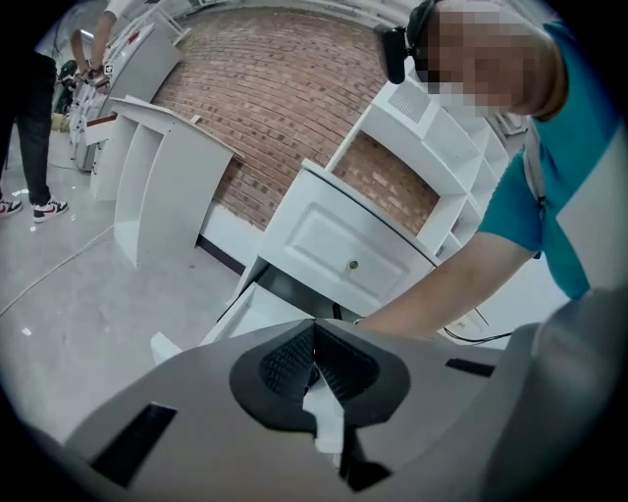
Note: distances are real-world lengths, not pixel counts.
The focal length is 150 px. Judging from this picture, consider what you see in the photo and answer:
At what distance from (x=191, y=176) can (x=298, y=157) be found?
624mm

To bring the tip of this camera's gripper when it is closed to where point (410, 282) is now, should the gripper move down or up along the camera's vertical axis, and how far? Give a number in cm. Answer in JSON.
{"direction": "down", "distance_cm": 3.1}

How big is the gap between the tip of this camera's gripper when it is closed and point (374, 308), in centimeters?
29.4

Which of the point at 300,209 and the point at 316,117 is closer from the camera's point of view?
the point at 300,209

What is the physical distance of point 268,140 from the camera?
82.8 cm

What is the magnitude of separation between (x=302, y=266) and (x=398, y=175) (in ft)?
3.12

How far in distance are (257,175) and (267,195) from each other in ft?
0.51

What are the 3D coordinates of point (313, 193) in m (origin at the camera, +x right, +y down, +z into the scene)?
(-0.001, -0.111, 0.287)

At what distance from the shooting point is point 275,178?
0.89 meters

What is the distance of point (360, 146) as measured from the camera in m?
0.82

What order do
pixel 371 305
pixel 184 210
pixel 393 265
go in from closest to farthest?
pixel 393 265, pixel 371 305, pixel 184 210

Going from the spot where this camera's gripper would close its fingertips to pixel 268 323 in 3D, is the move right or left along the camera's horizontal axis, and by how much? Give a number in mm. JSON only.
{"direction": "left", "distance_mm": 142}

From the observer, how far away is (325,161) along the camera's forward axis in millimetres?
858

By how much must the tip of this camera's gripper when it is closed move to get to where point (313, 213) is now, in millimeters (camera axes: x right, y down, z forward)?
(-9, -126, 187)

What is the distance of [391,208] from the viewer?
2.983 ft

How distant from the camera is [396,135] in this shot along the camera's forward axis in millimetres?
605

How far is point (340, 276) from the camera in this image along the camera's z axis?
12.90 inches

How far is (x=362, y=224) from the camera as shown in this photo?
29.7cm

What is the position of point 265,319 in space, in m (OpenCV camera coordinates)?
(-0.143, 0.207, 0.402)

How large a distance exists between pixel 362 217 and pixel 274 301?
319 millimetres

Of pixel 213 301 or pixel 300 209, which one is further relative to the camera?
pixel 213 301

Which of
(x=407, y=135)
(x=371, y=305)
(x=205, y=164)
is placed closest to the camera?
(x=371, y=305)

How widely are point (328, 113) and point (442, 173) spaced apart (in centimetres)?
78.4

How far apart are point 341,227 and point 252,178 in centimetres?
86.6

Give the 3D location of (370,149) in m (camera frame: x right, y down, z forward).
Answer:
(0.362, -0.640, 0.818)

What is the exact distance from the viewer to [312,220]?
0.985 feet

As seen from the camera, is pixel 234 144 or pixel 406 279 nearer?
pixel 406 279
